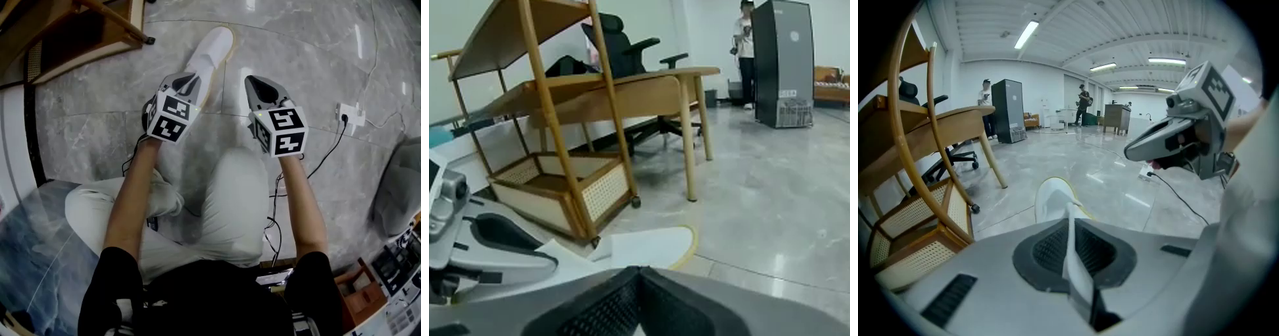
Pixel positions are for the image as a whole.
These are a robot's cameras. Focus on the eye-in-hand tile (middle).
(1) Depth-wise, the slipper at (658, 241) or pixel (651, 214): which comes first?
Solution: The slipper at (658, 241) is nearer.
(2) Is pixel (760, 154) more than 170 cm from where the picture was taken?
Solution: no
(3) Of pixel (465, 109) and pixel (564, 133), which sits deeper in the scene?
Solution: It's pixel (564, 133).
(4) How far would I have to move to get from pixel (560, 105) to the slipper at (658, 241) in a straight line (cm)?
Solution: ~77.6 cm
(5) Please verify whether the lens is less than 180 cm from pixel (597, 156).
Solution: yes
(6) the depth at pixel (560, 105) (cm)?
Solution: It's roughly 81.4 cm from the lens.
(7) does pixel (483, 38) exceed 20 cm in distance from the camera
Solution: yes
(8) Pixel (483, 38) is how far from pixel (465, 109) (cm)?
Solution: Just about 48.4 cm.
